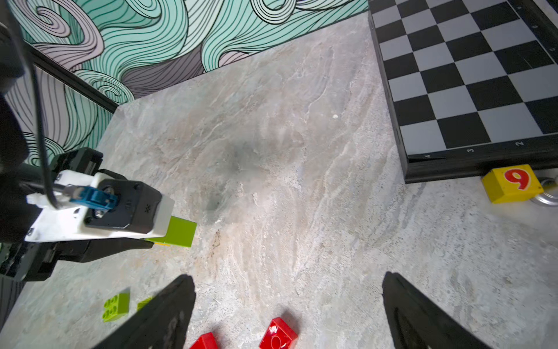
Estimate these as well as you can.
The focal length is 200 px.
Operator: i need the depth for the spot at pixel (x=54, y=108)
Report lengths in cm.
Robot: roughly 62.1 cm
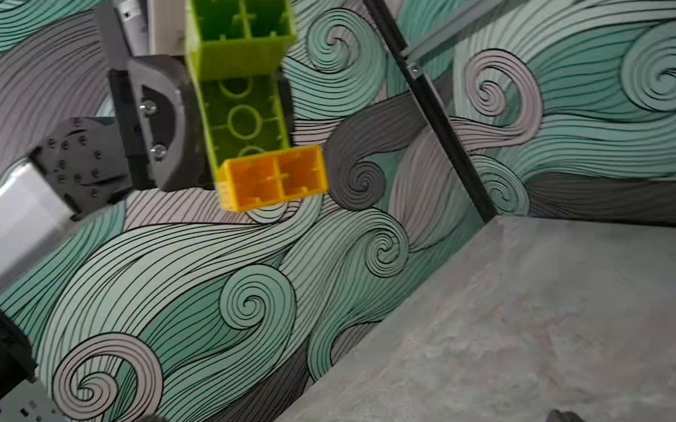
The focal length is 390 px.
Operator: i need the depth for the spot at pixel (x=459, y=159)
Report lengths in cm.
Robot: roughly 85.7 cm
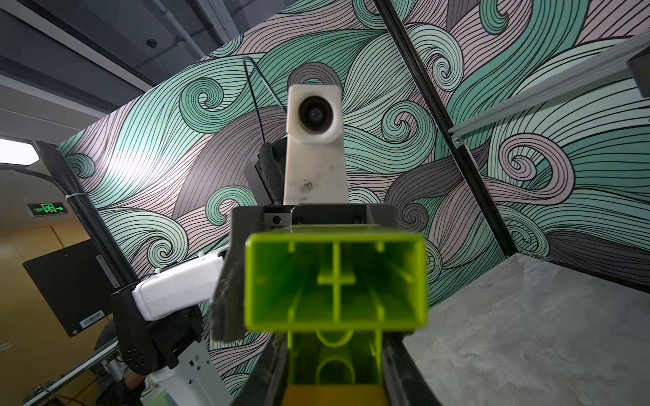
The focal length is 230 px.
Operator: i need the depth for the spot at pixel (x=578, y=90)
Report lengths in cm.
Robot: roughly 38.9 cm
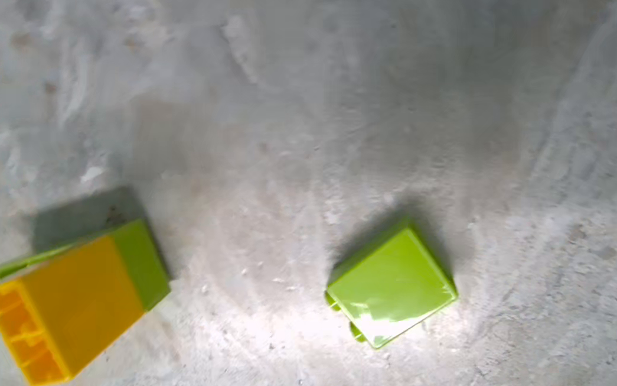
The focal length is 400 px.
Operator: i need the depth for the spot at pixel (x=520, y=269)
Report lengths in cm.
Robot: roughly 14.8 cm
